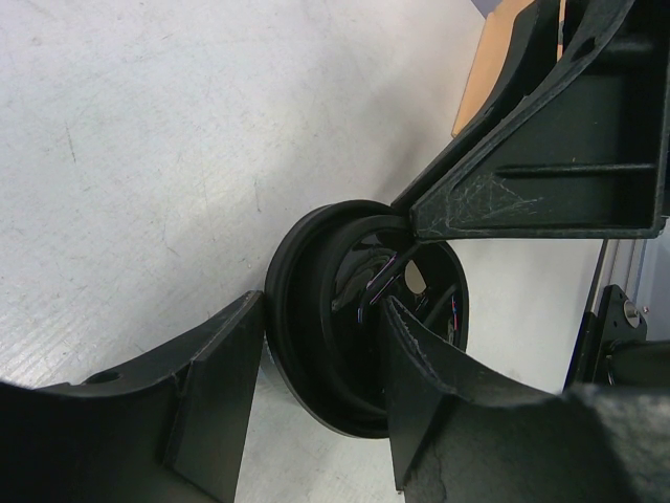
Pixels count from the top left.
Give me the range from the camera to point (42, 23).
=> That's 210 millimetres.
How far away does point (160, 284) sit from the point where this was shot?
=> Depth: 208 millimetres.
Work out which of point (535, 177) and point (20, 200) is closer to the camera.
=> I'd say point (535, 177).
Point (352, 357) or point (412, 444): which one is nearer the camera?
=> Point (412, 444), it seems.
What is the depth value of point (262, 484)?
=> The camera is 209 millimetres from point (262, 484).
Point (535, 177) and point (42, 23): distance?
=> Close to 248 millimetres.
